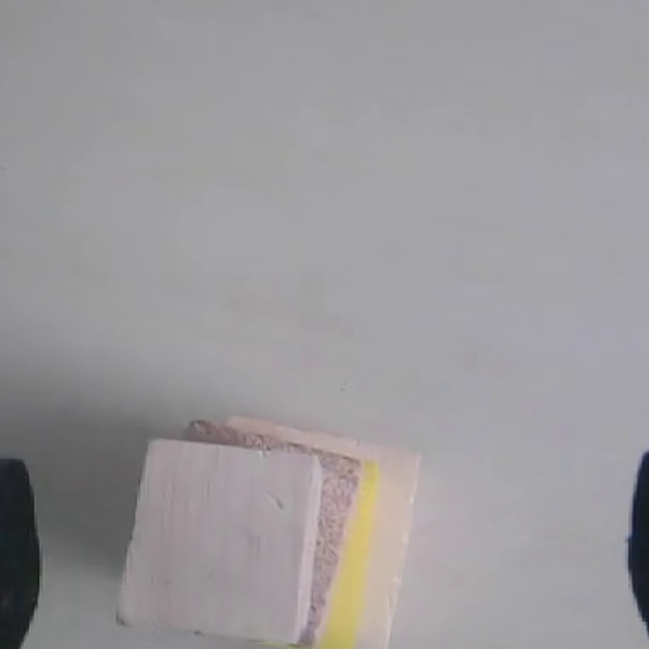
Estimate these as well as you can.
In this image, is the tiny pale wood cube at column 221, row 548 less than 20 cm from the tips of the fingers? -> yep
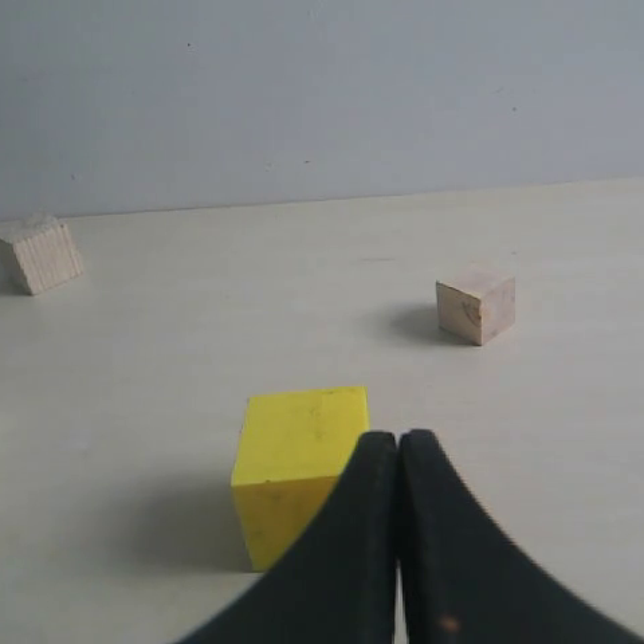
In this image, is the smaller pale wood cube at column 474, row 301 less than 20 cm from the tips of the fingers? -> nope
